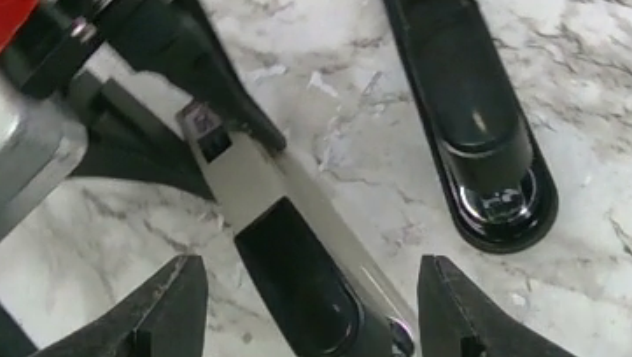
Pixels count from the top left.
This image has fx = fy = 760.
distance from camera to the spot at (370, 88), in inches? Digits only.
13.3
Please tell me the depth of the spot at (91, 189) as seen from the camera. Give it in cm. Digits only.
37.1
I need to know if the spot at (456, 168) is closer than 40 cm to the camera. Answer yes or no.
Yes.
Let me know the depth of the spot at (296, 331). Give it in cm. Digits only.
23.9
